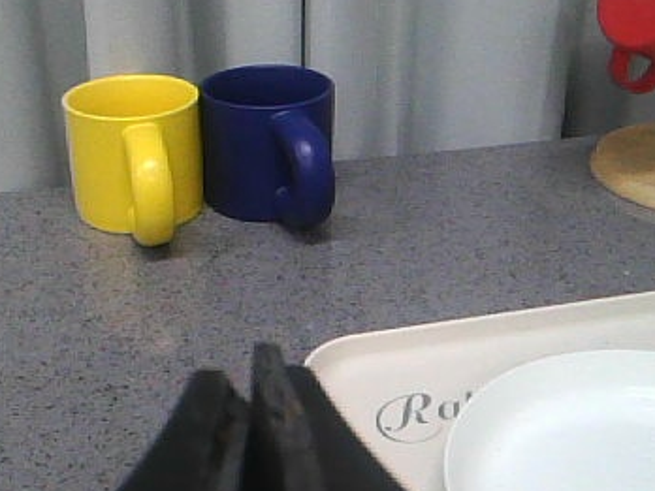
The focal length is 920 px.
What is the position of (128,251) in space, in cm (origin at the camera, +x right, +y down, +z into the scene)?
(-12.4, 0.4, 57.1)

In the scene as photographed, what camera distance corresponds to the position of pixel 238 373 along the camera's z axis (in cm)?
45.9

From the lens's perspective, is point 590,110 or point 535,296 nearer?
point 535,296

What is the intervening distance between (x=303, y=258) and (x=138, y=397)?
15.8cm

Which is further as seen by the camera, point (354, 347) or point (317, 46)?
point (317, 46)

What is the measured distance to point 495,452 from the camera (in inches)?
15.79

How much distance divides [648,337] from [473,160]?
0.241m

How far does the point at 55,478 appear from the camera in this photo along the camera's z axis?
0.390 m

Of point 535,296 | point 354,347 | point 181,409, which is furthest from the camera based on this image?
point 535,296

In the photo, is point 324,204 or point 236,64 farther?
point 236,64

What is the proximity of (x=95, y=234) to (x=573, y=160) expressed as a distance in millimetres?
350

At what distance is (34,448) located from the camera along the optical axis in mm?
408

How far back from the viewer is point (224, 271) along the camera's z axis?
1.798 ft

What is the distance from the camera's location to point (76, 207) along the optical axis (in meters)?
0.623

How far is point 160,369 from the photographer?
0.460 metres

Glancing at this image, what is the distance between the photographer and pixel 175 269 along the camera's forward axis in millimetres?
550

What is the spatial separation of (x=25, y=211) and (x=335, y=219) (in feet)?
0.697

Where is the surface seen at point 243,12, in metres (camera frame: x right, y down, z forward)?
(-0.058, -0.162, 0.635)

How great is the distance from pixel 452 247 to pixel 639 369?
163 mm

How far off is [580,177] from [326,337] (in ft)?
0.885

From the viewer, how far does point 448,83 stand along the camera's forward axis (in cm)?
69.8

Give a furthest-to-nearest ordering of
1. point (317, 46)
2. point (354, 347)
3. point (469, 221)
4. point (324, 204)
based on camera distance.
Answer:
point (317, 46) > point (469, 221) > point (324, 204) > point (354, 347)

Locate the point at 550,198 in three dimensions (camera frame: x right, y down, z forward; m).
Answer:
(0.149, -0.032, 0.636)
